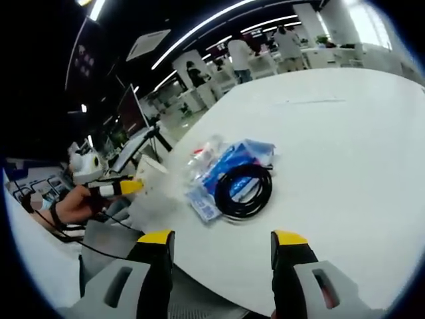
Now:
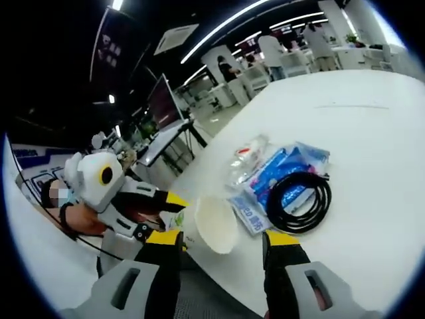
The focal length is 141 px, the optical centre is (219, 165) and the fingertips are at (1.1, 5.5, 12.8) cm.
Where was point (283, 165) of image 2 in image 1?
[231, 160]
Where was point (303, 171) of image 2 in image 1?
[249, 163]
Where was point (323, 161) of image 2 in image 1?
[267, 154]
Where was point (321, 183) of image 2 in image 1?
[264, 173]
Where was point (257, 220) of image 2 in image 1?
[209, 210]
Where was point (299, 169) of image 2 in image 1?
[245, 162]
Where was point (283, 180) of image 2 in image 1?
[229, 173]
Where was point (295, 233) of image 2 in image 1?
[241, 218]
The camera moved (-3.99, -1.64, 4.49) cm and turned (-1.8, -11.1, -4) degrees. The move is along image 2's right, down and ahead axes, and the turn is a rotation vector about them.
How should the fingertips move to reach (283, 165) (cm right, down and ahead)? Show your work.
Match in image 1: (231, 160)
Lens distortion: too large to triangulate
Estimated depth ≈ 25.4 cm
Right of the camera ≈ 12.5 cm
Down from the camera ≈ 0.0 cm
Offset = (right, down, depth) − fingertips = (12.5, 0.0, 25.4) − (1.1, 5.5, 12.8) = (11.4, -5.5, 12.6) cm
If I closed now, would that point be between the fingertips? no
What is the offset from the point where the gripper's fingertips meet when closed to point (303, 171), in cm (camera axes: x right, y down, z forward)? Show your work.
Match in image 1: (249, 163)
Lens distortion: too large to triangulate
Estimated depth ≈ 22.2 cm
Right of the camera ≈ 15.3 cm
Down from the camera ≈ 1.0 cm
Offset = (right, down, depth) − fingertips = (15.3, 1.0, 22.2) − (1.1, 5.5, 12.8) = (14.2, -4.5, 9.4) cm
If I closed now, would that point be between the fingertips? no
